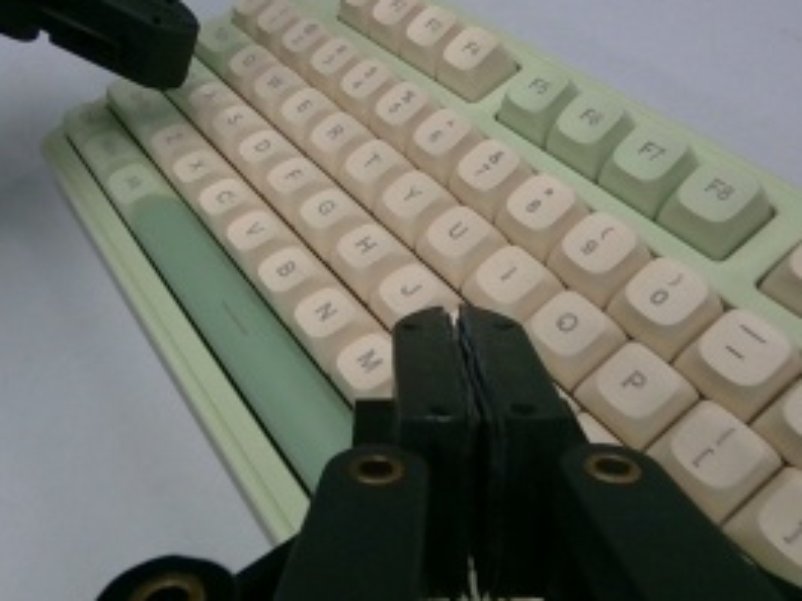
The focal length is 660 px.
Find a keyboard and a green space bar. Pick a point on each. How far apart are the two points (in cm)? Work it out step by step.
Keyboard: at (378, 171), depth ≈ 18.3 cm
Green space bar: at (293, 402), depth ≈ 15.1 cm
Difference in the image plane ≈ 6.3 cm
Depth difference = 18.3 − 15.1 = 3.2 cm
Distance = √(difference in the image plane² + depth difference²) = √(6.3² + 3.2²) = 7.1 cm
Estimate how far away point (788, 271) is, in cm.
13.5
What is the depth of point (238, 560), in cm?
16.0
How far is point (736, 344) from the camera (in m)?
0.129
